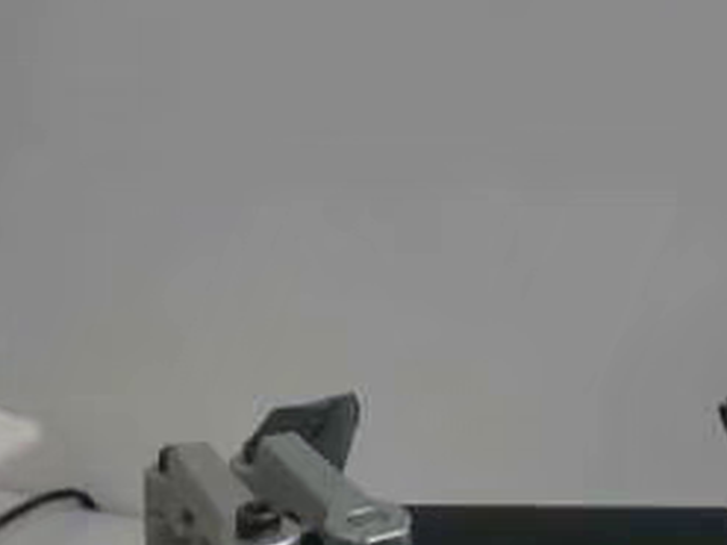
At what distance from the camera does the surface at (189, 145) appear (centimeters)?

approx. 63.7 cm

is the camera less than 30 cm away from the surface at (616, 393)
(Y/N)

N

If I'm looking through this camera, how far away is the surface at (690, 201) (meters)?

approx. 0.529 m

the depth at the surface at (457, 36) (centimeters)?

approx. 56.1 cm

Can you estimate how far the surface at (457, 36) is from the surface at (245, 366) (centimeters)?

approx. 25.3 cm

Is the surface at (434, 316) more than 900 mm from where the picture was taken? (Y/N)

N

